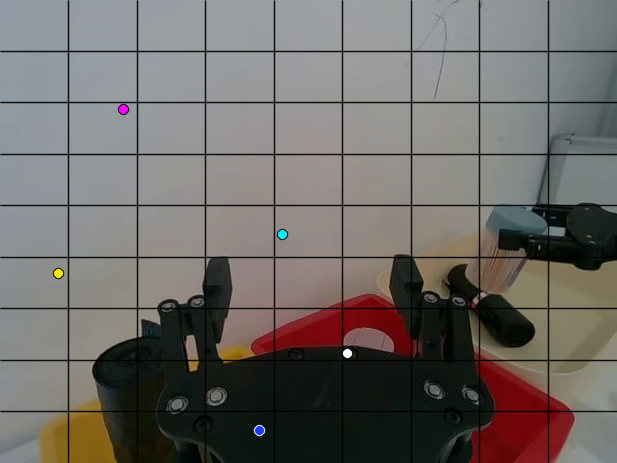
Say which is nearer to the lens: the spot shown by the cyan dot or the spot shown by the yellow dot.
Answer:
the spot shown by the yellow dot
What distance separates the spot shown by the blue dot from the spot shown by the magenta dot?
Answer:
about 31.0 cm
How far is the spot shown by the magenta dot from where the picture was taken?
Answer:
about 32.4 cm
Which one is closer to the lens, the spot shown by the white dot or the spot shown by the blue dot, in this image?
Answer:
the spot shown by the blue dot
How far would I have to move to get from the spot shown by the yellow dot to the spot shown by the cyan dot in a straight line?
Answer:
about 23.9 cm
